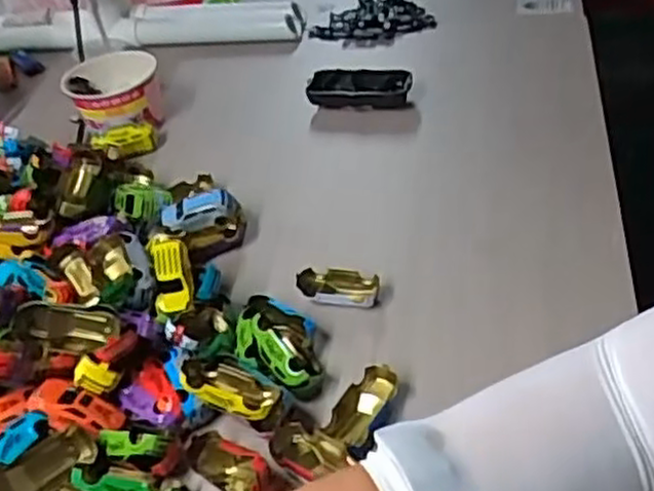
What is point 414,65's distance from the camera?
76.8 centimetres

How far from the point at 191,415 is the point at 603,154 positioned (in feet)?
1.38

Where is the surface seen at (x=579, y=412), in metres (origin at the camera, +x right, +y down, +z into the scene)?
(0.132, 0.087, 0.385)

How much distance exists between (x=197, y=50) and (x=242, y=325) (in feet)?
1.55

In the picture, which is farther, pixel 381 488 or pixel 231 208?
pixel 231 208

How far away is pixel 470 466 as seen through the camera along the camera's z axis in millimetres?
364

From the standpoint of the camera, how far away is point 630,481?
1.281 feet

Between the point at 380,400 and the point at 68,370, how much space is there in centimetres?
21.2

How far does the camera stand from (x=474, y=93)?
0.76 metres

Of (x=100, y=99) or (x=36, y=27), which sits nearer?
(x=100, y=99)

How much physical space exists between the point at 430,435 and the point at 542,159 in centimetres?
37.9

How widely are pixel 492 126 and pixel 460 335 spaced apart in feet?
0.93

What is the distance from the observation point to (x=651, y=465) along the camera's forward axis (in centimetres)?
38.5

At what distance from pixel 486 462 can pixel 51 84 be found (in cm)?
70.7

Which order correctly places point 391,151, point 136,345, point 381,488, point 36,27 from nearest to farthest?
point 381,488, point 136,345, point 391,151, point 36,27

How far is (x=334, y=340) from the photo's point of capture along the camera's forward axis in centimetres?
56.1

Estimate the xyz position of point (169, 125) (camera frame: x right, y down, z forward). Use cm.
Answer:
(-16.6, -12.8, 82.1)

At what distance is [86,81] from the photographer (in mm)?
834

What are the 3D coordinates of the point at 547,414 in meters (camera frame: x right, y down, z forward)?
(0.116, 0.089, 0.389)

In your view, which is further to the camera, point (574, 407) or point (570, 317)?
point (570, 317)

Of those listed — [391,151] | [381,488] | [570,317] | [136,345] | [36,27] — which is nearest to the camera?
[381,488]

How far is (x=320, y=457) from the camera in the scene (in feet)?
1.55

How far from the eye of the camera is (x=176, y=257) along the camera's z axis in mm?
578
